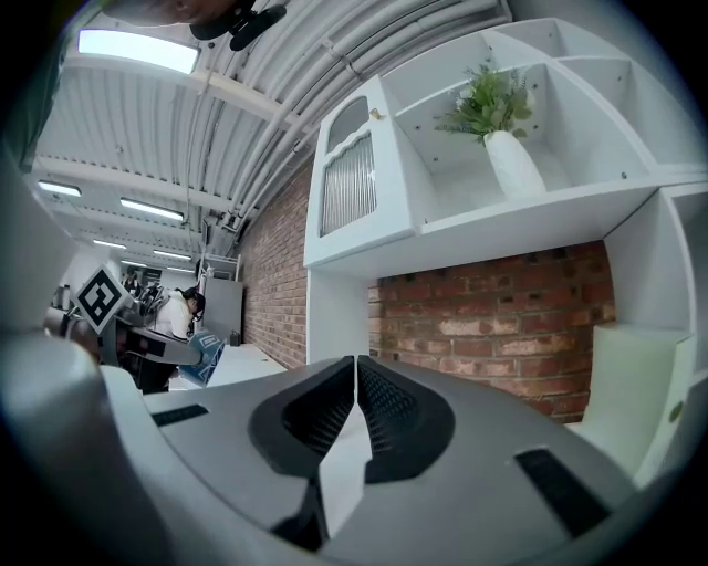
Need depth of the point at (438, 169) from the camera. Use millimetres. 457
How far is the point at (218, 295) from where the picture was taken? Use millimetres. 1863
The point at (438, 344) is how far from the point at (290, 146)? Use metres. 1.888
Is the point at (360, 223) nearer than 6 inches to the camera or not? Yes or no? no
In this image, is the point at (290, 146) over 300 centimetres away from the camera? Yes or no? no
